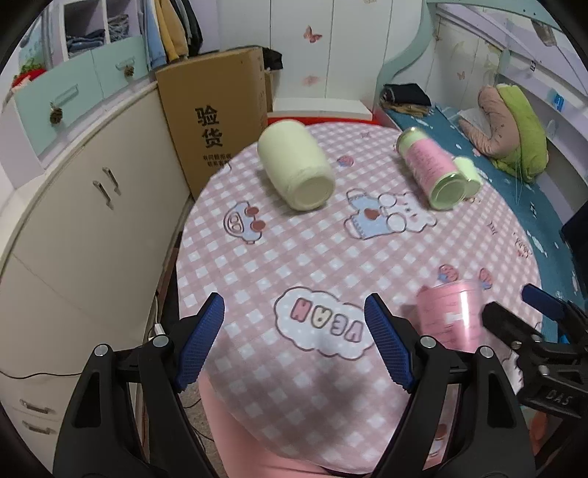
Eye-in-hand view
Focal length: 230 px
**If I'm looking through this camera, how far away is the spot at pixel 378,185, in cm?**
In camera coordinates, the spot at pixel 378,185 has a depth of 30.9 centimetres.

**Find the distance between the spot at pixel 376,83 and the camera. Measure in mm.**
Looking through the camera, the spot at pixel 376,83 is about 1285 millimetres away.

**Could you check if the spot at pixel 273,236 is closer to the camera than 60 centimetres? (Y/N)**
Y.

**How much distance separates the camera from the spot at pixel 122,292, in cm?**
The spot at pixel 122,292 appears at a camera distance of 62.1 centimetres.

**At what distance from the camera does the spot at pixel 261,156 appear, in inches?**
The range from the camera to the spot at pixel 261,156 is 10.8 inches.

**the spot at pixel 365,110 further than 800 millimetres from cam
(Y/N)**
Y.

